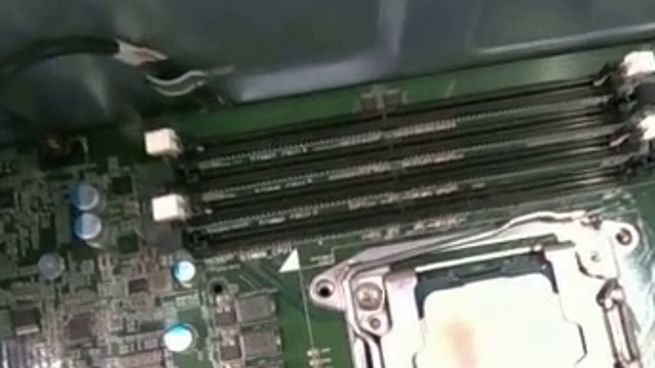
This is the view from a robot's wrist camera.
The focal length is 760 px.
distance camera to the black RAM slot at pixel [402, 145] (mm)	238
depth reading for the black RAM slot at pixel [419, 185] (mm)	237
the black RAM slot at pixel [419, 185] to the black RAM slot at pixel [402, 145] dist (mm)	14
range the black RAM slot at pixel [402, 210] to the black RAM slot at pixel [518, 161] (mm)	40
